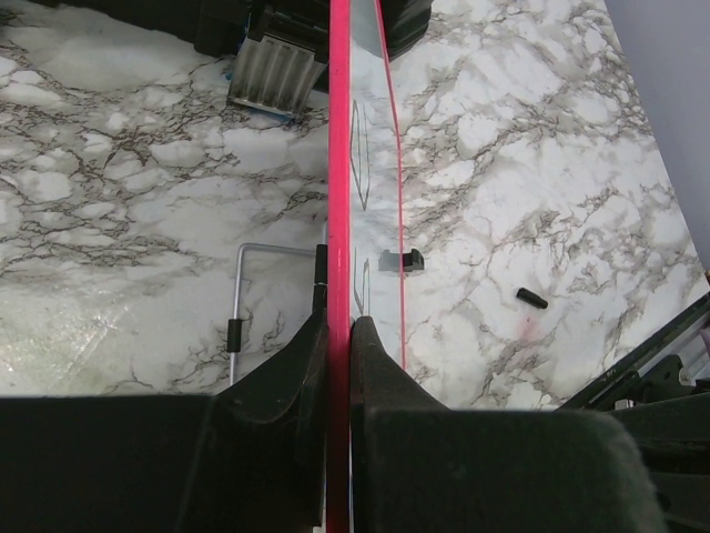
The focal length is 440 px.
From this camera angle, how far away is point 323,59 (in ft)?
1.090

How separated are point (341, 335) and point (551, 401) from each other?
17.83 inches

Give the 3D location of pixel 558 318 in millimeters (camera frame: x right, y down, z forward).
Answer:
(241, 56, 520)

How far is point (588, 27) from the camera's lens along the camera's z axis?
661mm

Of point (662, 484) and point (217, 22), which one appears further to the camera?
point (217, 22)

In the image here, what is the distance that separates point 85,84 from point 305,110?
0.177 meters

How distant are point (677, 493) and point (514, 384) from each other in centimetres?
29.8

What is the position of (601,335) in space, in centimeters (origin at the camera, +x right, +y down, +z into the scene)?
(31.2, 8.2, 55.2)

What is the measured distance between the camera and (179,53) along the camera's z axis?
361mm

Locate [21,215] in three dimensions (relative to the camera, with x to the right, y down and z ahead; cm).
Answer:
(-22.9, -3.8, 29.3)

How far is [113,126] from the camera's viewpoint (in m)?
0.329

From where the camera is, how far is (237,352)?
1.121 ft

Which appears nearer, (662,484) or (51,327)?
(662,484)

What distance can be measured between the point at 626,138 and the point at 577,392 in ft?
1.329

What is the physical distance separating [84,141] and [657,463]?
409 millimetres

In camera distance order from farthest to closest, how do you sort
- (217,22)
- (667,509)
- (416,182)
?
(416,182) > (217,22) > (667,509)

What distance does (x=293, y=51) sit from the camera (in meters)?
0.329

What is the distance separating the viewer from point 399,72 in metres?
0.469

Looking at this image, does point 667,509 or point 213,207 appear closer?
point 667,509

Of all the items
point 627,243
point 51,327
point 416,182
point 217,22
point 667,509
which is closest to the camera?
point 667,509

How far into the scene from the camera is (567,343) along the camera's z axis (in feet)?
1.706

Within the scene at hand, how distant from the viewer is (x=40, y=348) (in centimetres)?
28.5

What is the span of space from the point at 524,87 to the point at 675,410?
0.487m
